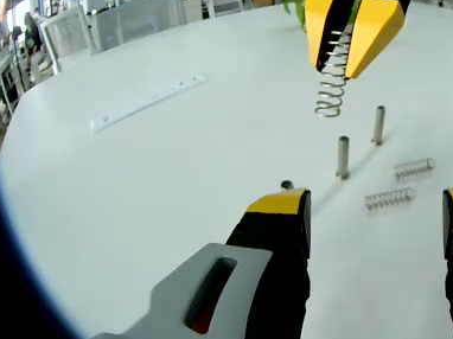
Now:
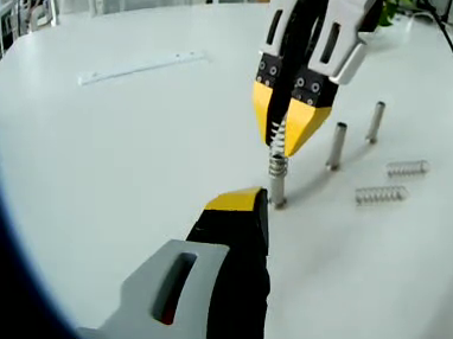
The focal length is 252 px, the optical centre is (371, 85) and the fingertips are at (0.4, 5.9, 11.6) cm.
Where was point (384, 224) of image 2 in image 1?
[394, 228]
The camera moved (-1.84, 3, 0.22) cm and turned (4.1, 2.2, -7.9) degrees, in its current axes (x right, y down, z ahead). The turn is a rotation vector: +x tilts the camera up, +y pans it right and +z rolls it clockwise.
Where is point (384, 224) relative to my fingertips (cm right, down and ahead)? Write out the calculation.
In image 1: (394, 228)
Lens distortion: too large to triangulate
Depth by eye ~ 21.9 cm
Right of the camera ~ 1.3 cm
Down from the camera ~ 13.7 cm
From the fingertips = (right, down, depth) - fingertips = (1.3, 13.7, 21.9) - (0.4, 5.9, 11.6) = (0.9, 7.8, 10.3) cm
Between the fingers? no
